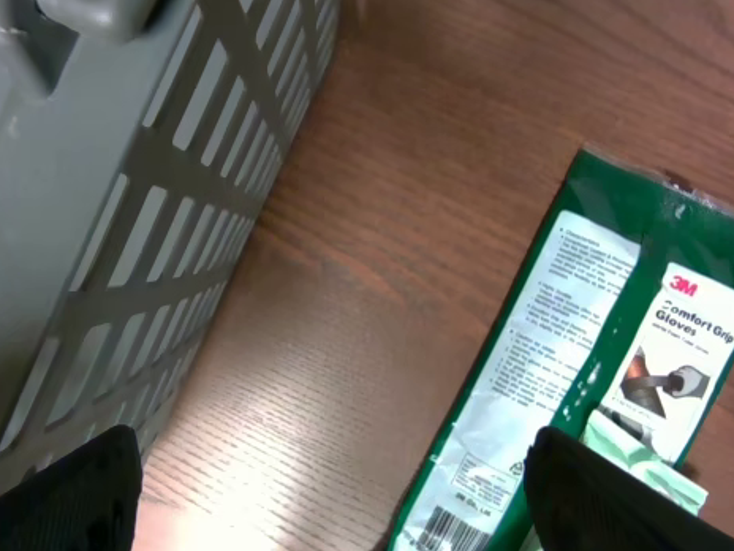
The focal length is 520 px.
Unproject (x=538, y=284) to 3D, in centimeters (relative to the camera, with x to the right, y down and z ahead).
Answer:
(10.3, 0.5, 31.8)

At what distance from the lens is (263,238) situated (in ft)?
1.070

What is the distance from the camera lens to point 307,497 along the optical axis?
1.079 feet

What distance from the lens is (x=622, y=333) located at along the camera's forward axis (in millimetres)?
314

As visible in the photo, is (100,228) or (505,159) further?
(505,159)

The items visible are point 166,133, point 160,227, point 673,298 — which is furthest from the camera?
point 673,298

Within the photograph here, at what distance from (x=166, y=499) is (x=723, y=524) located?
350 mm

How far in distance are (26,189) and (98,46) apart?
27 mm

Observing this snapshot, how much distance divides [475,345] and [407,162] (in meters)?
0.123

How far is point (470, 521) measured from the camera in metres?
0.313

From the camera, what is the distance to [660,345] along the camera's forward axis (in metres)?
0.316

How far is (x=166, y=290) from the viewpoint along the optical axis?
0.162 meters

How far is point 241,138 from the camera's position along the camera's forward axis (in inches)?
6.71

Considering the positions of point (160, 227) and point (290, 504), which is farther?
point (290, 504)

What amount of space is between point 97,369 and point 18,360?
4.3 centimetres

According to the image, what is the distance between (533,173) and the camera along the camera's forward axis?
328mm

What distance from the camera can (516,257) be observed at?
1.077 feet

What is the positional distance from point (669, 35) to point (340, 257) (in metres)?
0.245

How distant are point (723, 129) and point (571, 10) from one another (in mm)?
118

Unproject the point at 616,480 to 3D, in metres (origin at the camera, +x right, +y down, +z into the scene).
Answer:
(0.034, 0.028, 0.074)

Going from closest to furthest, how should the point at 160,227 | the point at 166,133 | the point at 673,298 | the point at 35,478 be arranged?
the point at 35,478 < the point at 166,133 < the point at 160,227 < the point at 673,298

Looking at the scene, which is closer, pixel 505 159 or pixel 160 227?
pixel 160 227

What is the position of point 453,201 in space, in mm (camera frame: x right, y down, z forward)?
(53, -46, 328)
